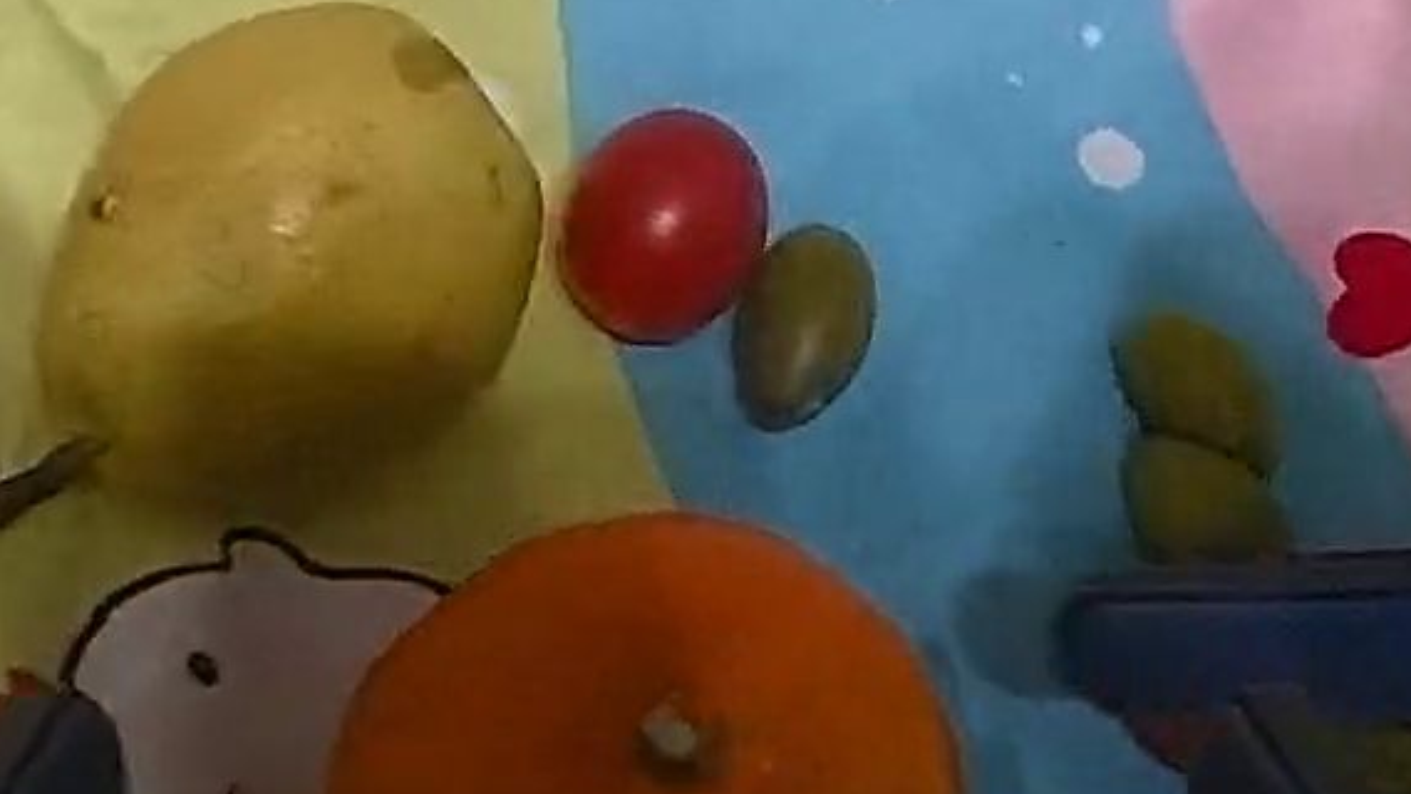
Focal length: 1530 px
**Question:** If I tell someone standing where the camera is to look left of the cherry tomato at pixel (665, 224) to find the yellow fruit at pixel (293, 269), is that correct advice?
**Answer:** yes

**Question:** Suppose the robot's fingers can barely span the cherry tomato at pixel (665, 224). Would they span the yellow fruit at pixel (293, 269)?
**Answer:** no

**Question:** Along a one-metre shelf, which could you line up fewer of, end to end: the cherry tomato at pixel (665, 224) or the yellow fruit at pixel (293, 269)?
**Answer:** the yellow fruit

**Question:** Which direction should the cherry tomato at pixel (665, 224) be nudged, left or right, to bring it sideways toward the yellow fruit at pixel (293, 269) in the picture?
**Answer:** left

